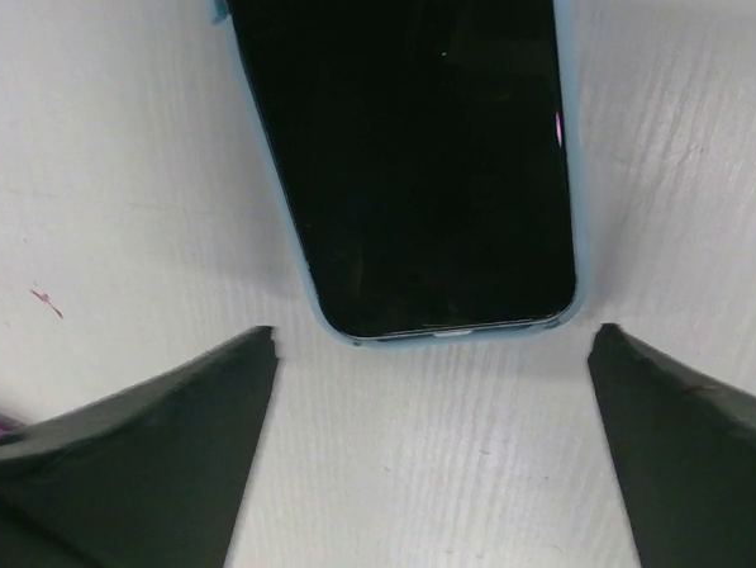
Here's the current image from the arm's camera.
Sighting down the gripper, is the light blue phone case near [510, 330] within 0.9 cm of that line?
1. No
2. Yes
1
